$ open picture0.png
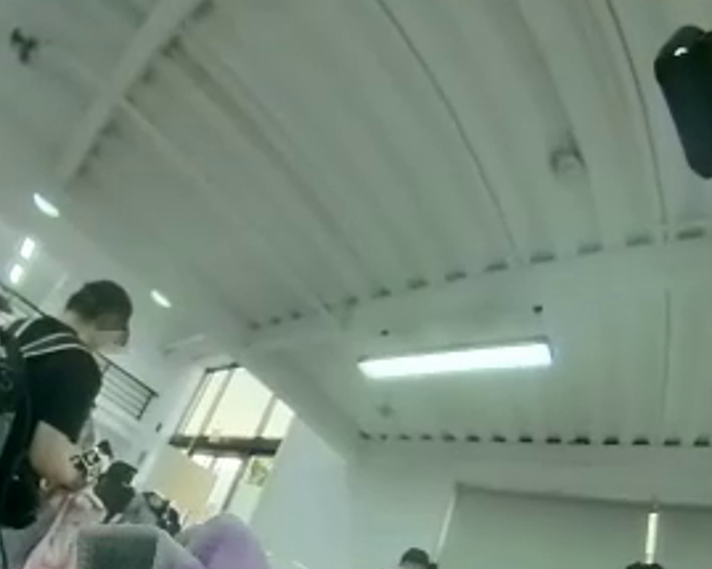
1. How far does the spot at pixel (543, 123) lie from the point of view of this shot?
1.85 meters.
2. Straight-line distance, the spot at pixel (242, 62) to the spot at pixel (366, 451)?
4.09 meters.
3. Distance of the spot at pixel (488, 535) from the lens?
3.41 meters.
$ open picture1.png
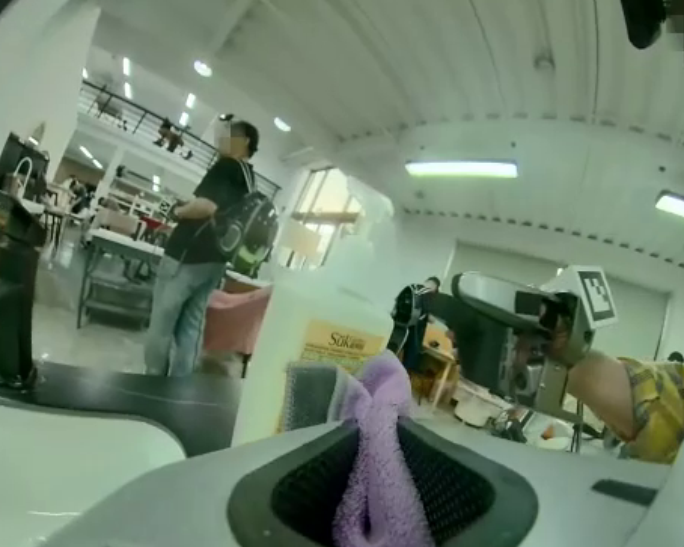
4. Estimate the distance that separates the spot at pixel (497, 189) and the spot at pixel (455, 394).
3.12 meters.
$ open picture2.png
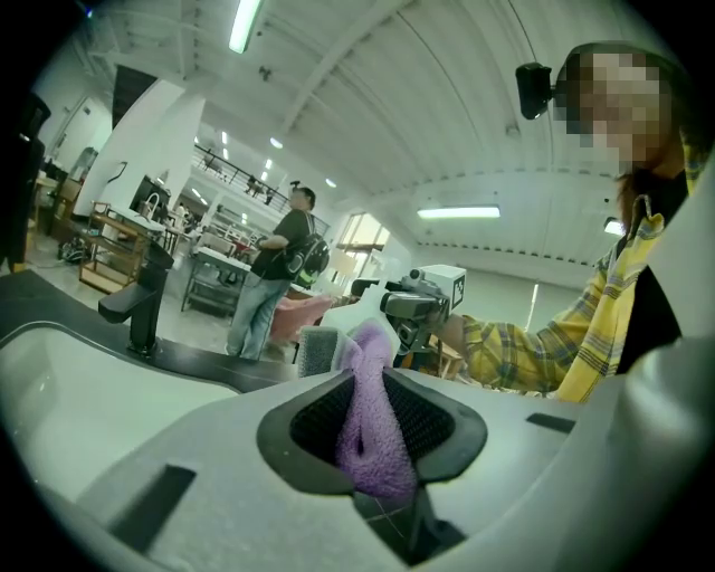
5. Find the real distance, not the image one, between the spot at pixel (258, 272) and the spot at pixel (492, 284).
4.18 meters.
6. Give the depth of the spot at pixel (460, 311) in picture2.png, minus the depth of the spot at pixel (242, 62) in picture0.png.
1.66 meters.
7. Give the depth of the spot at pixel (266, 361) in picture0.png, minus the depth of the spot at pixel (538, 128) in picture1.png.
2.14 meters.
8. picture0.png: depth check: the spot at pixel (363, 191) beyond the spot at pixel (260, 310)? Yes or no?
No.
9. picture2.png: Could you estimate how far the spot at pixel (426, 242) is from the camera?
4.42 meters.
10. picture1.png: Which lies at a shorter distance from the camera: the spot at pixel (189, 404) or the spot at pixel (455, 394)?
The spot at pixel (189, 404).
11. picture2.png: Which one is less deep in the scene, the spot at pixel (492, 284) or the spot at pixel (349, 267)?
The spot at pixel (492, 284).
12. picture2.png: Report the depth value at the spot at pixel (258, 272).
1.18 meters.
